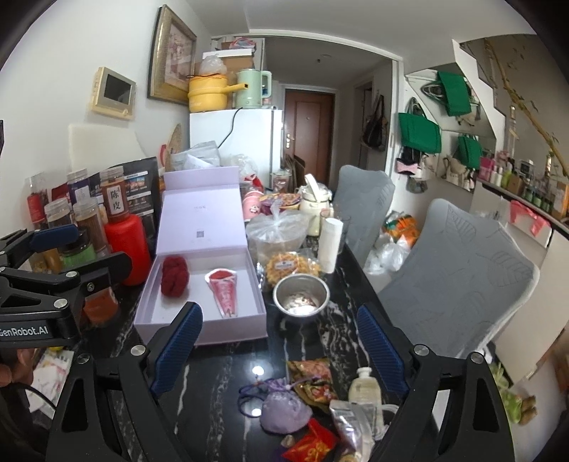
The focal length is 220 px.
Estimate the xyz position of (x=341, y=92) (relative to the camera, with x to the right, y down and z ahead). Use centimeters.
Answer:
(106.0, -258.1, 301.3)

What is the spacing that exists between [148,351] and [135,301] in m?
0.424

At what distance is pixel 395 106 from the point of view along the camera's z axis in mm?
1501

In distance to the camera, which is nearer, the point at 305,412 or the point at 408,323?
the point at 305,412

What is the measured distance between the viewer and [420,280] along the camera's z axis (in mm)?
552

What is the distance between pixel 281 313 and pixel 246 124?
99.5cm

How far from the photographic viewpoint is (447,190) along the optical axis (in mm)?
1734

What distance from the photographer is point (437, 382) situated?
4.9 cm

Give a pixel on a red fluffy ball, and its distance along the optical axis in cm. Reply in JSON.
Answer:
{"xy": [174, 277], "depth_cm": 39.2}

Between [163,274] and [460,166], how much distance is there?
2.626 metres

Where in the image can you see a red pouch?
(310,444)

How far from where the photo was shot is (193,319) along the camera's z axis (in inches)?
3.91

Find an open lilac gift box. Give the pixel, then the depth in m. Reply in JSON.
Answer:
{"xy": [149, 294], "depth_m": 0.365}

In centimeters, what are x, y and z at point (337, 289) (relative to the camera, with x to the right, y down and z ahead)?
(12.8, 10.4, 46.9)

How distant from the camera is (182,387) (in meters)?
0.246

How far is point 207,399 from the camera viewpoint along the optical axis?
0.237 meters

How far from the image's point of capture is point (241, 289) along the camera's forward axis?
45.5 cm

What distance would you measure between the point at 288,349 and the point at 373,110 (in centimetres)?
256.0

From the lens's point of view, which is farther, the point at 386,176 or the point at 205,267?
the point at 386,176

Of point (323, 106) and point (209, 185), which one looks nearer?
point (209, 185)

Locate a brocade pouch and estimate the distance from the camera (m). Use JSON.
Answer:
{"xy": [313, 379], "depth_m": 0.237}

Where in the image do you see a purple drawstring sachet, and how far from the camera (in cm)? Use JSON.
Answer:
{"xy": [282, 408], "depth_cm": 20.8}

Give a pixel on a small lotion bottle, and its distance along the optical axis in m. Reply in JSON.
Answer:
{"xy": [365, 387], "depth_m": 0.242}
